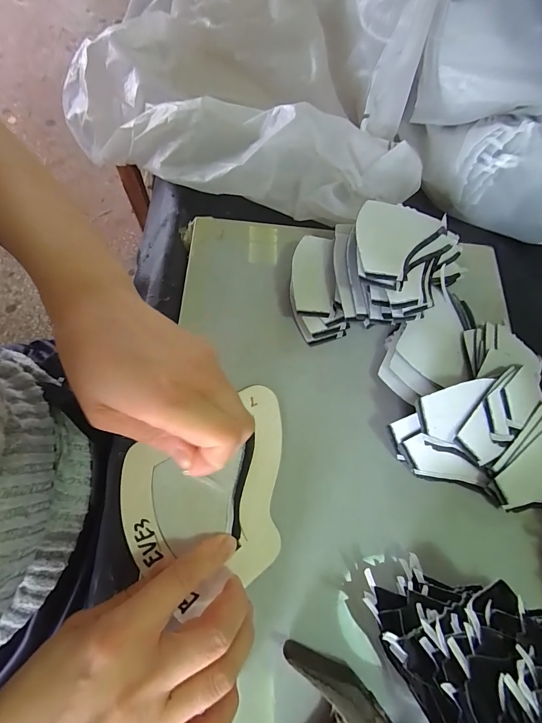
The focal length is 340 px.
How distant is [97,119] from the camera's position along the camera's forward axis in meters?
0.364

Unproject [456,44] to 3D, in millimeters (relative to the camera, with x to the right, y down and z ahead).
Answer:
(152, -260, 281)

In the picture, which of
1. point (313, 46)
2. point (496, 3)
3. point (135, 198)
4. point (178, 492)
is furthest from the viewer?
point (135, 198)

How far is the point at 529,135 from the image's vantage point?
28.1cm

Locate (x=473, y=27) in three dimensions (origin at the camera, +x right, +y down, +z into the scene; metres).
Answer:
(0.161, -0.265, 0.272)

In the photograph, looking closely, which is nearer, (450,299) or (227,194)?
(450,299)

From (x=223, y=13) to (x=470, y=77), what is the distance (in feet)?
0.908

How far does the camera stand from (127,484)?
0.231 meters

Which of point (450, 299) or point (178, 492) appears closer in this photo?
point (178, 492)

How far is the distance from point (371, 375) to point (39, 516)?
0.888 feet

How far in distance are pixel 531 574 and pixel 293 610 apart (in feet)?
0.556

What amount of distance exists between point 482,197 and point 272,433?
0.982 feet

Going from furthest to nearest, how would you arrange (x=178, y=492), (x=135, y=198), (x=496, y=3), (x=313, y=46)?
1. (x=135, y=198)
2. (x=313, y=46)
3. (x=496, y=3)
4. (x=178, y=492)

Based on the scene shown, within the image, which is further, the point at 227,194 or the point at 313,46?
the point at 313,46

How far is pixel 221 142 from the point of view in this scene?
329 millimetres

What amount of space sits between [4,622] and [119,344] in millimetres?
262

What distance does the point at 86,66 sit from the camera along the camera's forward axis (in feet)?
1.202

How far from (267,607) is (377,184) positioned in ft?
1.155

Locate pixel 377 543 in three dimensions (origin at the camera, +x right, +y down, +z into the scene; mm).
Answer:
(73, 125, 235)

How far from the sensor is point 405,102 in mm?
329

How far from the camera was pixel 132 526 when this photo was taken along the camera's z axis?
0.223 metres

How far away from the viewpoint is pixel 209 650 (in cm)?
16.4
